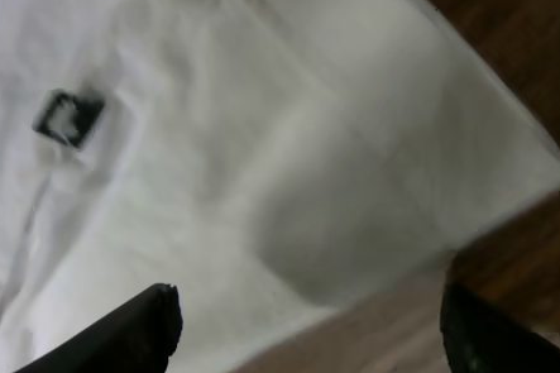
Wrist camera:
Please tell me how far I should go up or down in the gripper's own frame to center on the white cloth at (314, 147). Up 32mm.
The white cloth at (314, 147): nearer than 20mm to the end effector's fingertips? No.
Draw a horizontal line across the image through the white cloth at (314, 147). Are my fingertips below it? Yes.
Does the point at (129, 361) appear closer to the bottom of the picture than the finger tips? Yes.
